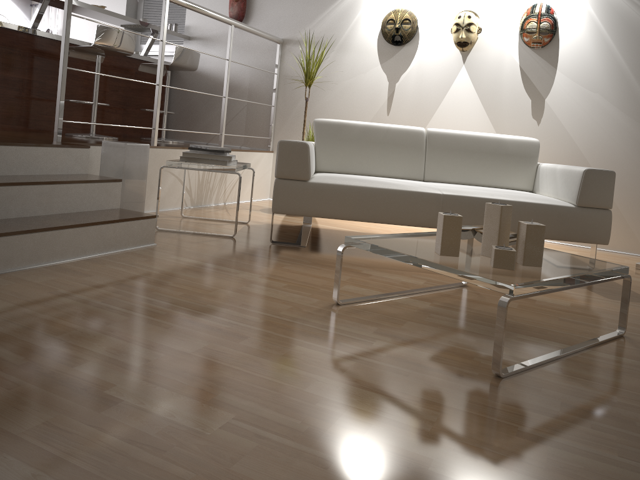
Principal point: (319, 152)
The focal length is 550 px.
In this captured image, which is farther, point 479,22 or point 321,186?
point 479,22

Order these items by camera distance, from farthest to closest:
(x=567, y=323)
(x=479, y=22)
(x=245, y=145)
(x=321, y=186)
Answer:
(x=245, y=145) > (x=479, y=22) > (x=321, y=186) > (x=567, y=323)

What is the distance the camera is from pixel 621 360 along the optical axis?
1694 millimetres

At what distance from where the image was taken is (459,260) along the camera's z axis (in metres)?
1.77

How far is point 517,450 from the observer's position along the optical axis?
1120 mm

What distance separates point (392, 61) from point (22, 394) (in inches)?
152

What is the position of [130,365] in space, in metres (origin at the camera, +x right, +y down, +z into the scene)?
(-0.47, 0.52, 1.34)

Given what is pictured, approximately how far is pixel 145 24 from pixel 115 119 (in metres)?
0.91

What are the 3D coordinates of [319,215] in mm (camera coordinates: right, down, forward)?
(-5, 330, 2872)

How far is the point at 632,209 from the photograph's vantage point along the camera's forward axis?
12.5 ft

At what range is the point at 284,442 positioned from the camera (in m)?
1.07

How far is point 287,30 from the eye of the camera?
5.06 metres

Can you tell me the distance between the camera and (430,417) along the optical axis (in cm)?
123

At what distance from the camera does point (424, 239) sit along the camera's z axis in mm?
2122

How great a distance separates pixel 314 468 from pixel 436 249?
0.98 m

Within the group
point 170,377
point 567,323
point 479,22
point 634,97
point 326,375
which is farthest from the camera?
point 479,22

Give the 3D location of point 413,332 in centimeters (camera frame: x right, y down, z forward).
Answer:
(30, 59, 178)

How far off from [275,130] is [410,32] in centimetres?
152

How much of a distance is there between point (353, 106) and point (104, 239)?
2744 millimetres

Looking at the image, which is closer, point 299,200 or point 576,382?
point 576,382

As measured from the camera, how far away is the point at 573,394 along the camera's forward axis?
4.65 feet

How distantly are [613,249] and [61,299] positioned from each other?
3565 millimetres

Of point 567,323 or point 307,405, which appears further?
point 567,323
